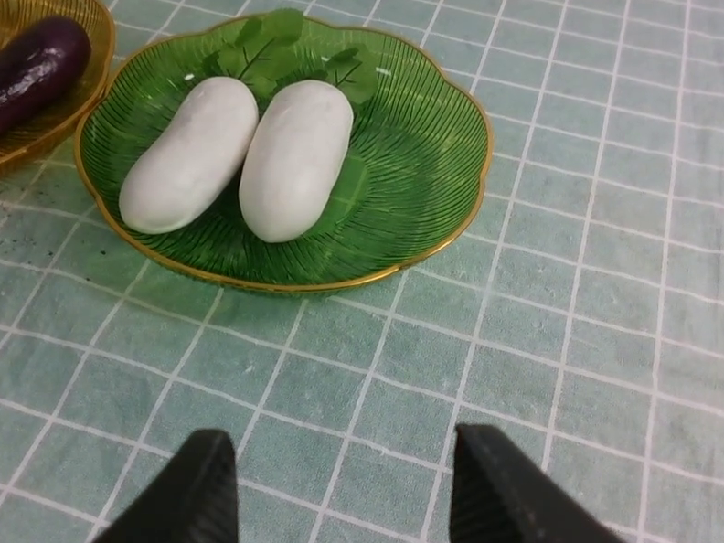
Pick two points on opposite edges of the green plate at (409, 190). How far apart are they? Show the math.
Actual span: about 24.7 cm
Edges: (96, 107), (480, 202)
Span in the image = sqrt((480 - 96)^2 + (202 - 107)^2) = 396 px
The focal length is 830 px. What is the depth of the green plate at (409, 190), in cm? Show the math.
Distance from the camera = focal length * actual span / span in the image = 830 * 24.7 / 396 = 51.8 cm
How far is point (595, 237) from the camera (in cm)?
51.9
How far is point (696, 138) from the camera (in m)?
0.58
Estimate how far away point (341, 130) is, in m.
0.51
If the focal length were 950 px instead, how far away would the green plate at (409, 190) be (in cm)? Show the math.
Distance from the camera = focal length * actual span / span in the image = 950 * 24.7 / 396 = 59.3 cm
